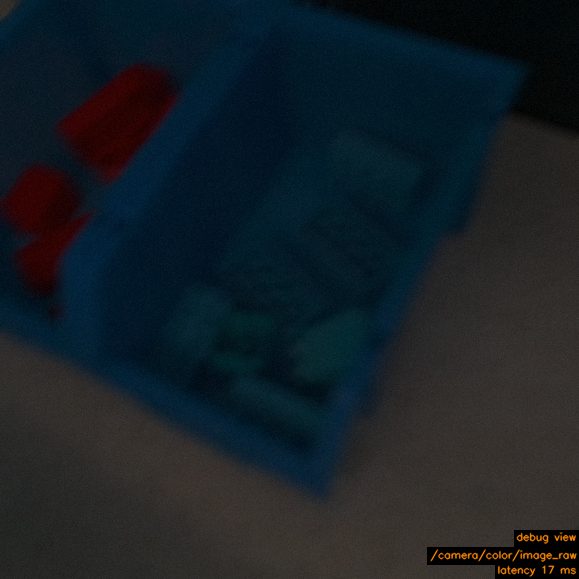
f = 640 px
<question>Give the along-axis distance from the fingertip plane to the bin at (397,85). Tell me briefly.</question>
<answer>Around 32.4 cm forward.</answer>
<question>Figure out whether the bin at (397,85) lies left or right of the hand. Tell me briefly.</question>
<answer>Right, judging by the image.</answer>
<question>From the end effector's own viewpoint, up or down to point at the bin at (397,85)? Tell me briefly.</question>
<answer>Move up in the image.</answer>
